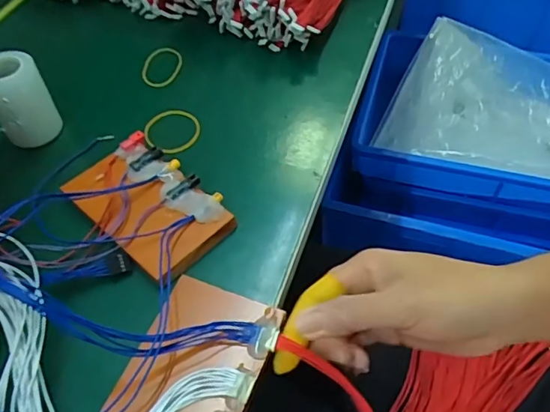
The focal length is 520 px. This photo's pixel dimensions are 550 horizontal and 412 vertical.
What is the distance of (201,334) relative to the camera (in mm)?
302

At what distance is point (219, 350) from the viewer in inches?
12.36

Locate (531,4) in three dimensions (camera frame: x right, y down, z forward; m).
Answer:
(0.545, -0.427, 1.096)

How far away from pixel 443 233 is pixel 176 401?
50.9 cm

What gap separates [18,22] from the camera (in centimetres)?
59.4

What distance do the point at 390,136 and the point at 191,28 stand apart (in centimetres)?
39.2

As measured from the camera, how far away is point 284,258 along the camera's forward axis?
359mm

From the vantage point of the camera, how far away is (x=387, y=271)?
323 millimetres

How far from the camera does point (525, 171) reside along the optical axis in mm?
697

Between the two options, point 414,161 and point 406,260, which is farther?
point 414,161

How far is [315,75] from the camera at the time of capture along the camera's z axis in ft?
1.575

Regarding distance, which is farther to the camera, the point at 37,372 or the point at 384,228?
the point at 384,228

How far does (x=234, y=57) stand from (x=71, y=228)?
0.785ft

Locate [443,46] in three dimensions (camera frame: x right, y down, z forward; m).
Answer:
(0.265, -0.251, 0.809)

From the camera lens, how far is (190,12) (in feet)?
1.785

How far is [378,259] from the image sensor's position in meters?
0.328

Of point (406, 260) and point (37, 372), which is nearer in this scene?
point (37, 372)

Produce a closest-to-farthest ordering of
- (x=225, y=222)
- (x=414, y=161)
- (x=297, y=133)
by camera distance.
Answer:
(x=225, y=222)
(x=297, y=133)
(x=414, y=161)

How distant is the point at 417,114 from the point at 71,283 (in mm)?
626

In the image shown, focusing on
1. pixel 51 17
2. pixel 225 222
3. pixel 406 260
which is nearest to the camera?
pixel 406 260

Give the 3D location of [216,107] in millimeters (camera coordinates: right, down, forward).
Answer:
(-53, -88, 462)

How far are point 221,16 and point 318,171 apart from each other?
0.697ft

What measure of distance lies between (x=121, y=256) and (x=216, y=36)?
274 mm
